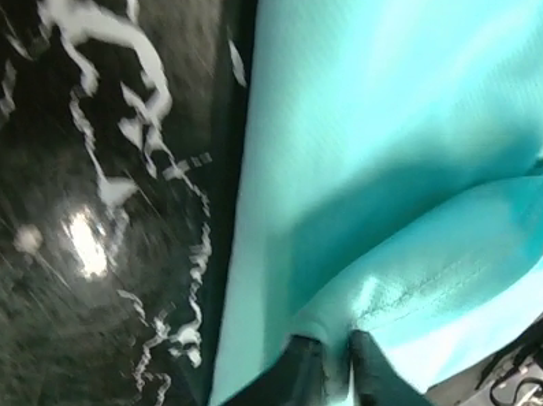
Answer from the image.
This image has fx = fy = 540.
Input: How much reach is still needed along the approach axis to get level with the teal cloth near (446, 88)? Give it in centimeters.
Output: 5.4 cm.
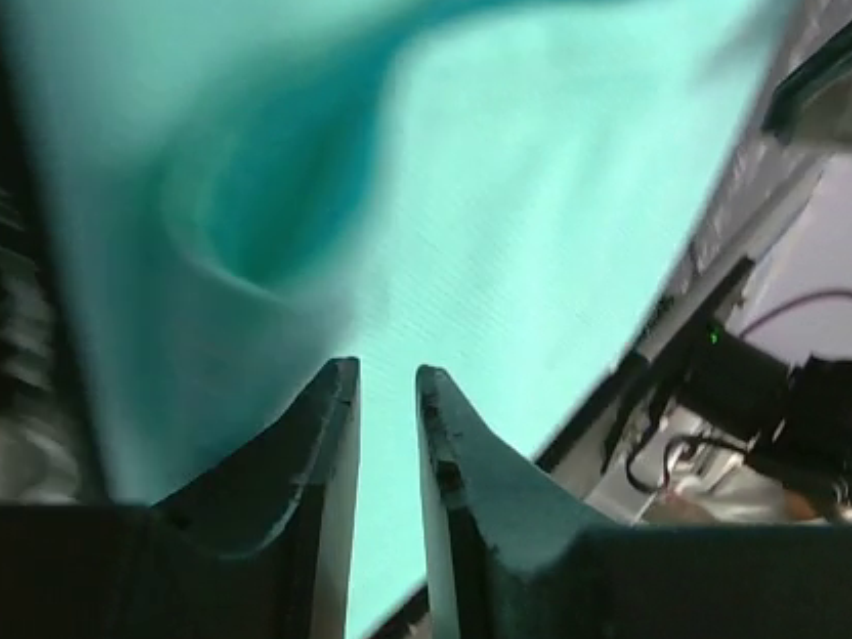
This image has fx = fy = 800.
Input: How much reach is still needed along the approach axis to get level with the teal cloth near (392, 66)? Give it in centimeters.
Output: 3.1 cm.
